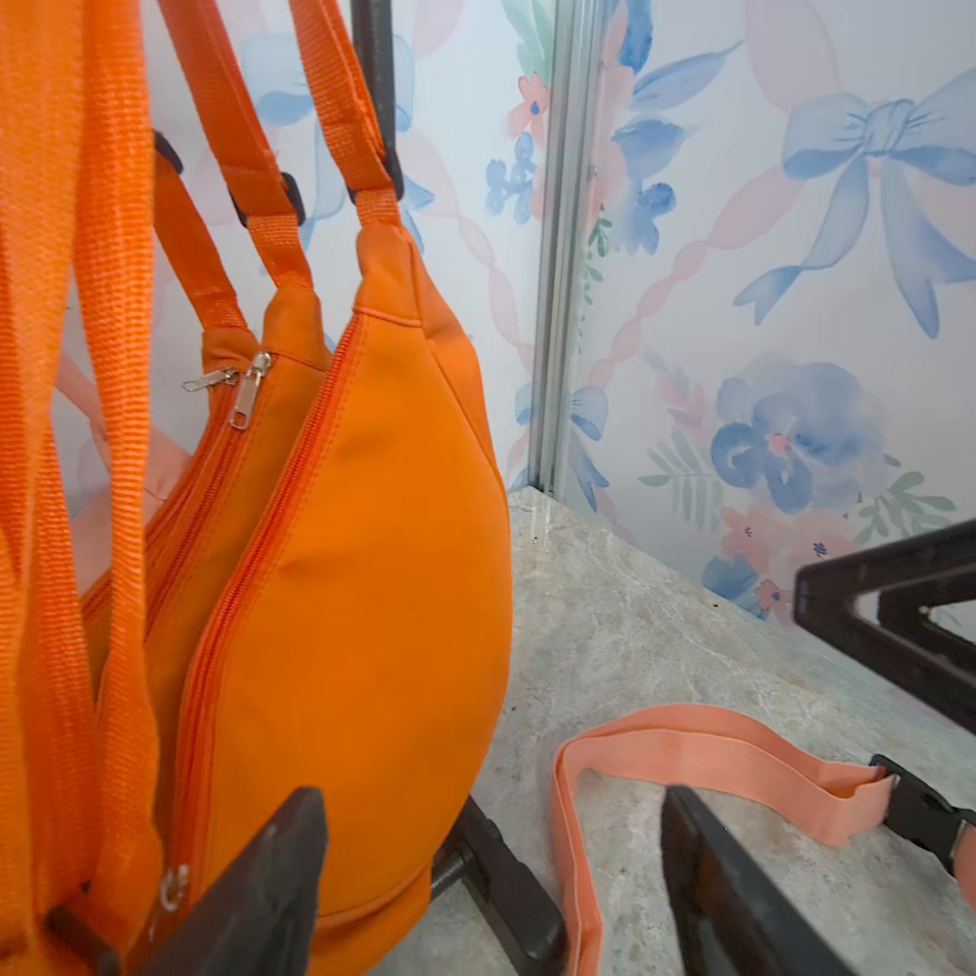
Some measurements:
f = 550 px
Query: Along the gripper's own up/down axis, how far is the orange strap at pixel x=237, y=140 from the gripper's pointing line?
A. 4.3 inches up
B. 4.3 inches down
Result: A. 4.3 inches up
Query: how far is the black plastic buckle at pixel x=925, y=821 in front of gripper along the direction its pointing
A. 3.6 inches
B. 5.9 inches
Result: B. 5.9 inches
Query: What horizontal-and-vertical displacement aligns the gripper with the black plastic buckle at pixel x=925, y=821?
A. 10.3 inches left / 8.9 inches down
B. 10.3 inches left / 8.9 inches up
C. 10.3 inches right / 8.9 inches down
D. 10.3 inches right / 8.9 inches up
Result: C. 10.3 inches right / 8.9 inches down
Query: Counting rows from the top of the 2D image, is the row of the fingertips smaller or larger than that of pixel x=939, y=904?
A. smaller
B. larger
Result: A. smaller
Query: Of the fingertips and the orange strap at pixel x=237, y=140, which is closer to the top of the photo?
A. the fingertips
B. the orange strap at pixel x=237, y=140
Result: B. the orange strap at pixel x=237, y=140
